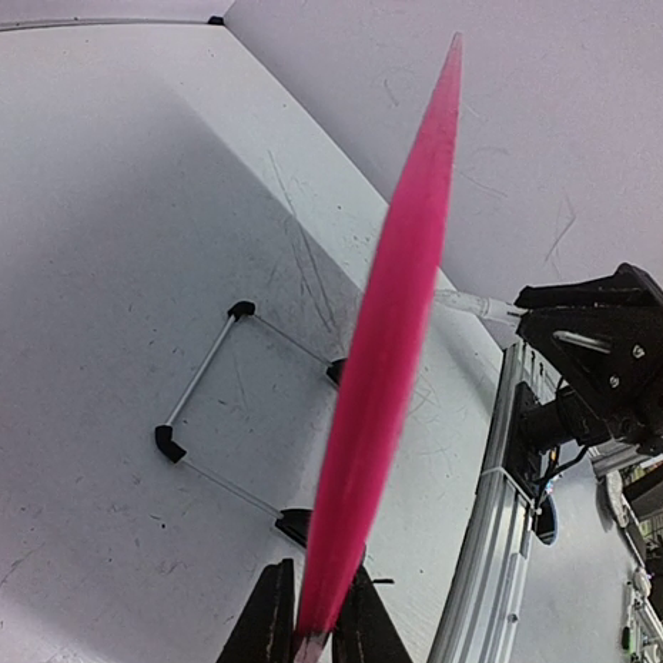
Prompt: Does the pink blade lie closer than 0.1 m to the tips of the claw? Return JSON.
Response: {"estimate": true}

